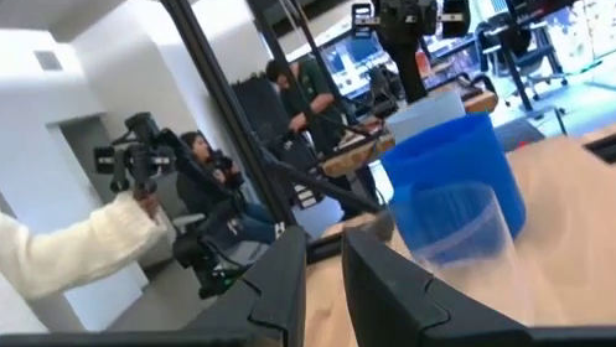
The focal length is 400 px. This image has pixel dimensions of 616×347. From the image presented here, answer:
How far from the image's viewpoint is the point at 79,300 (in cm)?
348.1

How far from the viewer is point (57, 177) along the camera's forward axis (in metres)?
3.663

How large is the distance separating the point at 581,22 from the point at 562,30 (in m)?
0.165

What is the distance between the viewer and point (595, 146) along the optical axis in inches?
28.31

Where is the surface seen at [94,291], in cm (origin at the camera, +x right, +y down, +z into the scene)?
(-196.7, 109.0, 362.7)

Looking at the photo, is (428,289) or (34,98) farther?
(34,98)

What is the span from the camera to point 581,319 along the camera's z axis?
0.206 m

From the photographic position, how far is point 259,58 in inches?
175.88

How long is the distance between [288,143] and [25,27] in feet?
11.551

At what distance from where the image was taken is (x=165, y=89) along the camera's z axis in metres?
4.003

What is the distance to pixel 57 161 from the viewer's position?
371.8 centimetres

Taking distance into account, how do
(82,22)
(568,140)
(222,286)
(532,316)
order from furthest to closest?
1. (82,22)
2. (222,286)
3. (568,140)
4. (532,316)

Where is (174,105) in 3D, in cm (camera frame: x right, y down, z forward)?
(-134.6, -67.7, 401.1)

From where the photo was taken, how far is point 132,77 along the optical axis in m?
4.091

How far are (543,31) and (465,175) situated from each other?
181.26 inches

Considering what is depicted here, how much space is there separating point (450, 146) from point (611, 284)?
114mm

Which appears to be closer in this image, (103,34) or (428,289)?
(428,289)

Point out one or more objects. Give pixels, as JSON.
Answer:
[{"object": "glass cup", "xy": [459, 232]}]
